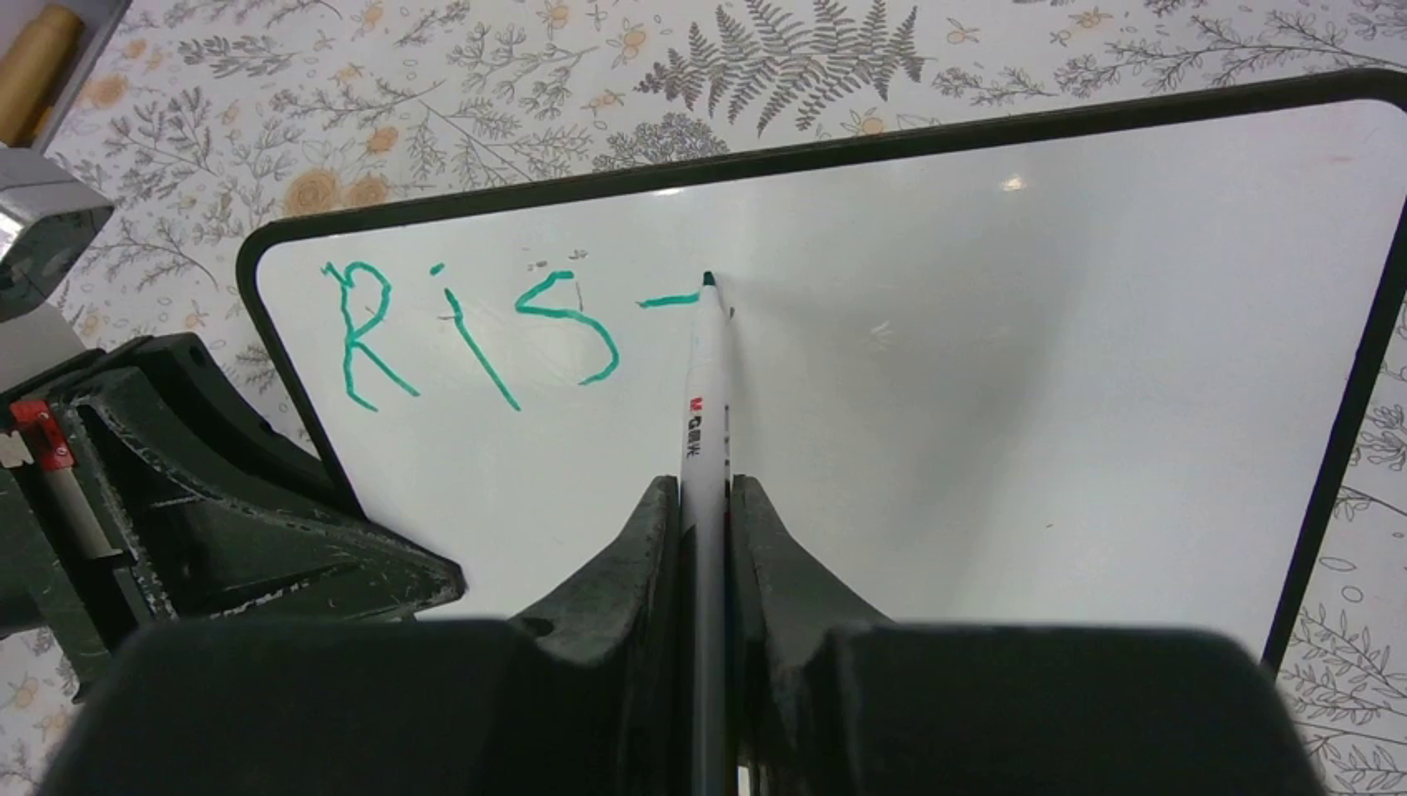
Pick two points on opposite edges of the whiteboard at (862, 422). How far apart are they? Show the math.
Physical size ≈ 28.9 cm
Endpoints: (348, 479), (1347, 370)
Size in the image = √((1347 - 348)² + (479 - 370)²) = 1005 px
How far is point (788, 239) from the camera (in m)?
0.182
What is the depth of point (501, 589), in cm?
25.1
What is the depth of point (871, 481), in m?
0.211
